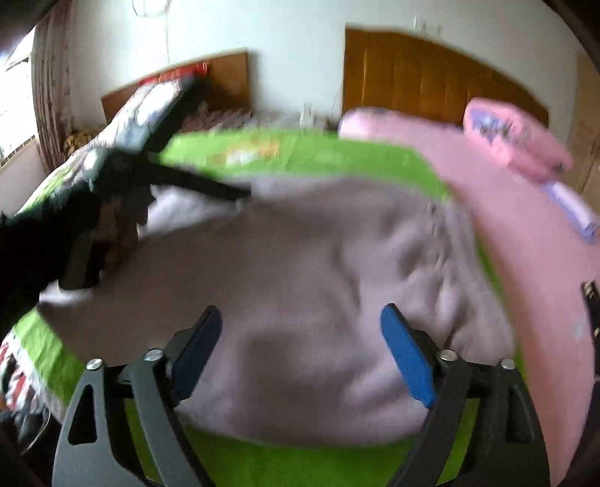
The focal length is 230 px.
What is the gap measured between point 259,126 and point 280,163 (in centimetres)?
100.8

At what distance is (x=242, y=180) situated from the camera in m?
0.24

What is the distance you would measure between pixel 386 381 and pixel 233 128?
53.00 inches

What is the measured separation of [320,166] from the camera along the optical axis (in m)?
0.34

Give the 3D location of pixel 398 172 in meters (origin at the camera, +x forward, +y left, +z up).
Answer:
(0.343, -0.164, 0.124)

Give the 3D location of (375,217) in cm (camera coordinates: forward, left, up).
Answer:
(19.8, -6.8, 2.7)

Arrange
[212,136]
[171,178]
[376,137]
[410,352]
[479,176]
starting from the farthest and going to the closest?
[376,137]
[479,176]
[212,136]
[171,178]
[410,352]

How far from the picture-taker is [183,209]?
21.0 cm

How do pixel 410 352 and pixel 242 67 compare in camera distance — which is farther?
pixel 242 67

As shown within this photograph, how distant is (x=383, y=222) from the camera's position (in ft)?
0.64

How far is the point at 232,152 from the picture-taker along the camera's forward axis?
385 millimetres

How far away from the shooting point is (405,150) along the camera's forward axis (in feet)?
1.40

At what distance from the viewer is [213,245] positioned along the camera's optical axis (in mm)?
176

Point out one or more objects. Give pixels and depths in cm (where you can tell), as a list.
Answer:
- green sheet (262, 460)
- dark sleeve (22, 255)
- pants (300, 244): 17.7 cm

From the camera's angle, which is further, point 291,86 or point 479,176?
point 291,86

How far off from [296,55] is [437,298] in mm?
1588

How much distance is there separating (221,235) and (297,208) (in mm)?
70

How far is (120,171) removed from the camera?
12.6cm
